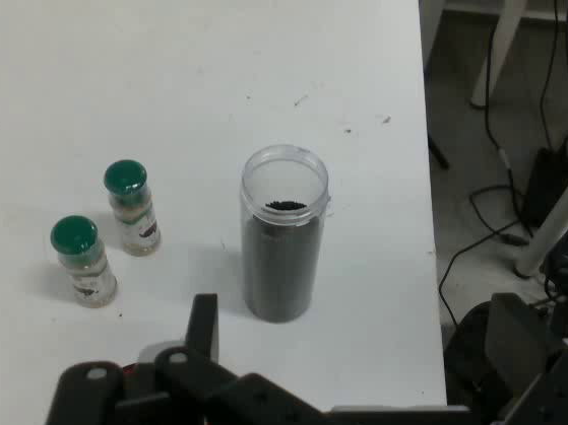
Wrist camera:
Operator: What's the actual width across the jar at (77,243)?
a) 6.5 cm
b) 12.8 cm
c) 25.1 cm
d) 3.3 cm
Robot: d) 3.3 cm
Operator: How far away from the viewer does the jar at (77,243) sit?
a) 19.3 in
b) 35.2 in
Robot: a) 19.3 in
